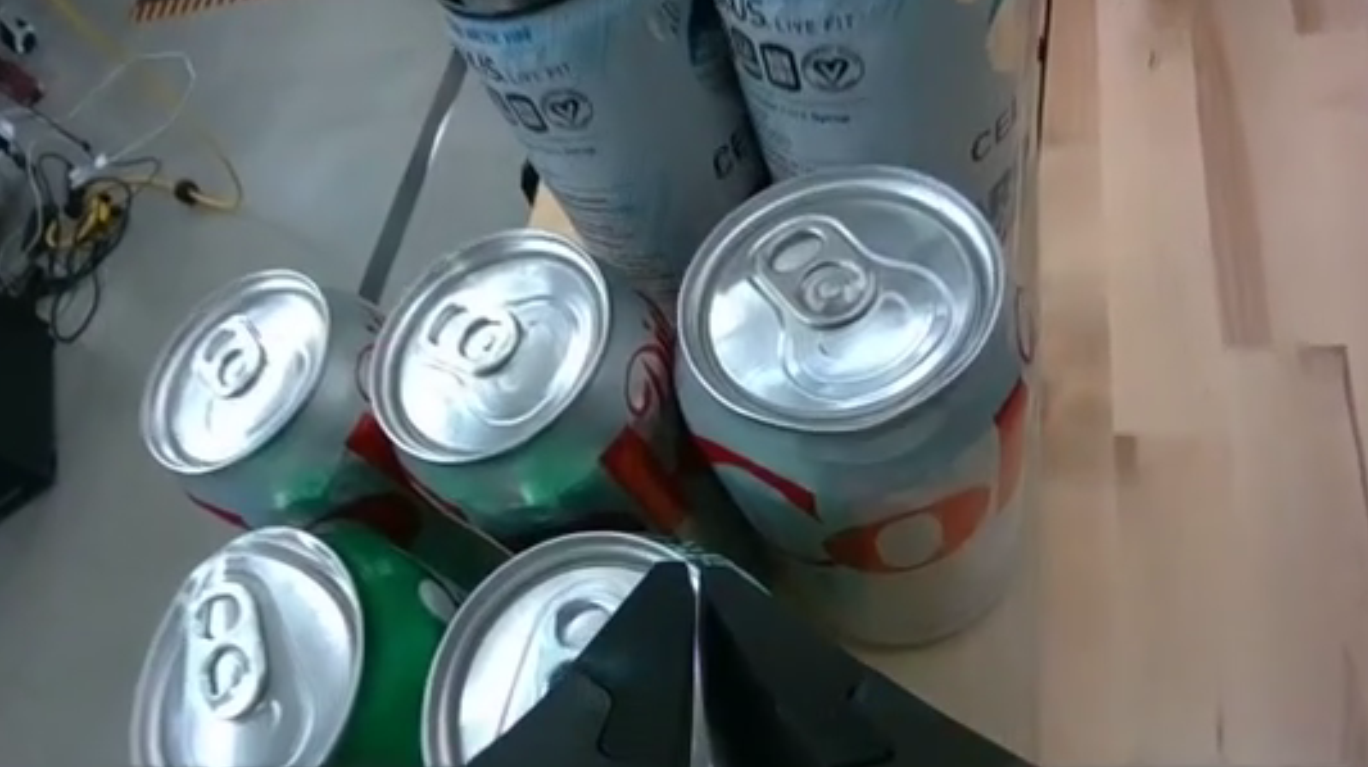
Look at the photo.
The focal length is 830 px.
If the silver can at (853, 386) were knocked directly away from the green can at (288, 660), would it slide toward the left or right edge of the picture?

right

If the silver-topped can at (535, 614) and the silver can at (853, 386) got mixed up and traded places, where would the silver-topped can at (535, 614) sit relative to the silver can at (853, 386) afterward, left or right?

right

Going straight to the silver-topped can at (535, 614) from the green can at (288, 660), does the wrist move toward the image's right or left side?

right

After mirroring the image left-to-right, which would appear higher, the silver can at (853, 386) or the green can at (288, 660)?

the silver can

